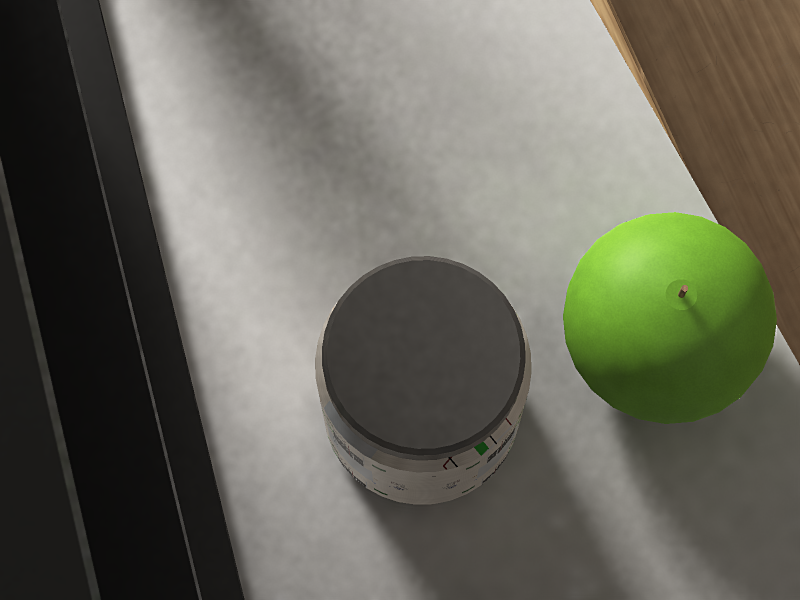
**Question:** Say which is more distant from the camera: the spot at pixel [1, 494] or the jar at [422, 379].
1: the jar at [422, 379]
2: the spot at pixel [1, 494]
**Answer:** 1

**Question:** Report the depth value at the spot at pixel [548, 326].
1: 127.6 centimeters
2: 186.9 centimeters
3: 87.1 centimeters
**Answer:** 3

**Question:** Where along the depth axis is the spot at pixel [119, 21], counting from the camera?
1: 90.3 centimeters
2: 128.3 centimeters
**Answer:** 1

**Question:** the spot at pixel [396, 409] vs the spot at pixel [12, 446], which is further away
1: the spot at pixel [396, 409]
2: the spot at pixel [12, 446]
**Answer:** 1

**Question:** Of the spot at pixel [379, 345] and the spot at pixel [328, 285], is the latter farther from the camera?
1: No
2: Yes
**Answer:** 2

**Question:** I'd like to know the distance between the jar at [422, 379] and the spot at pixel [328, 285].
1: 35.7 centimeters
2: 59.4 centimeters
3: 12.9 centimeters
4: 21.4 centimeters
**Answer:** 3

